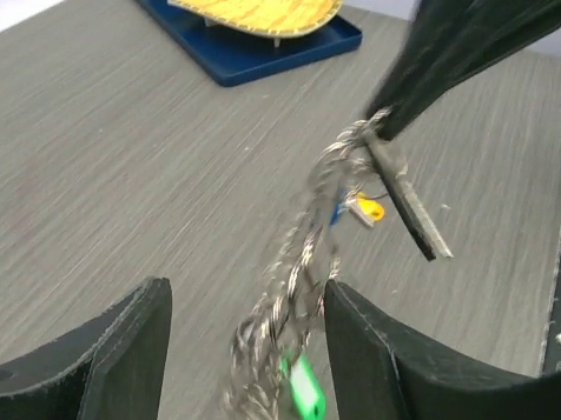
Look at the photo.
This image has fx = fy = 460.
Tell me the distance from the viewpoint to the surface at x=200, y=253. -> Somewhere near 364 mm.
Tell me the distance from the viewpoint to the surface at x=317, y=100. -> Somewhere near 527 mm.
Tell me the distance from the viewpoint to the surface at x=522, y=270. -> Somewhere near 370 mm.
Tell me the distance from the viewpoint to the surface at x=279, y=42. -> Somewhere near 603 mm.
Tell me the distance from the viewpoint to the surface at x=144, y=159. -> Somewhere near 440 mm.
